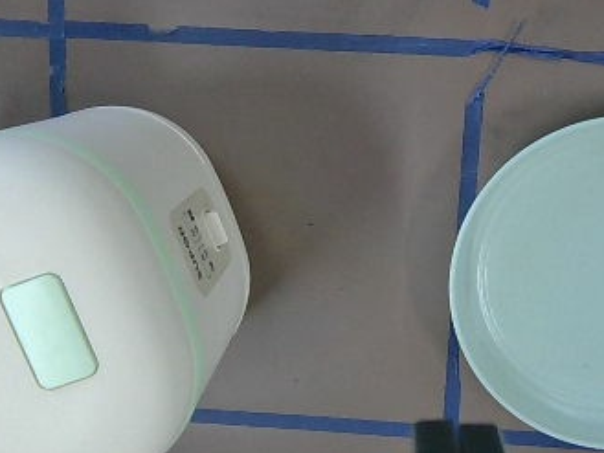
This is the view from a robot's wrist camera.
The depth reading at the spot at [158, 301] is 0.36 m.
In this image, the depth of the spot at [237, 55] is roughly 0.49 m.
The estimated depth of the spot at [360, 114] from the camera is 0.49 m.
